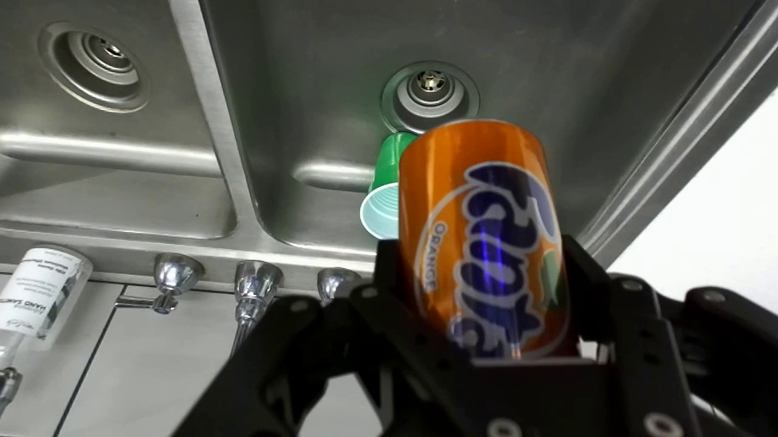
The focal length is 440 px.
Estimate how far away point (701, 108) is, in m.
0.337
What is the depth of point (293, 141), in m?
0.542
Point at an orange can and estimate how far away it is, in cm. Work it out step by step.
Location: (480, 236)
Opposite edges: (400, 251), (560, 232)
Apparent size = √((560 − 400)² + (251 − 232)²) = 161 px
Physical size ≈ 5.1 cm
Distance from the camera = focal length × physical size ÷ apparent size = 440 × 5.1 ÷ 161 = 13.9 cm
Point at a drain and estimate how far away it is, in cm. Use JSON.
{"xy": [430, 93], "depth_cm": 54.4}
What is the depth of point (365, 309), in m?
0.111
